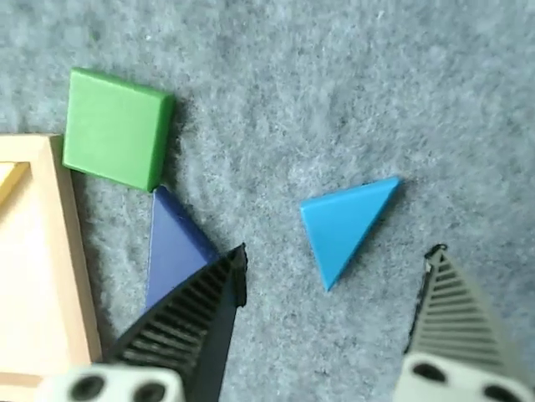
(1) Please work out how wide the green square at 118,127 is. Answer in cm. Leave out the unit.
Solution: 3.5
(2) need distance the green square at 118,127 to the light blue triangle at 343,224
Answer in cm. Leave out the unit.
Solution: 8.3
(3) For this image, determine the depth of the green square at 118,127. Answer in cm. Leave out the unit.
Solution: 12.8
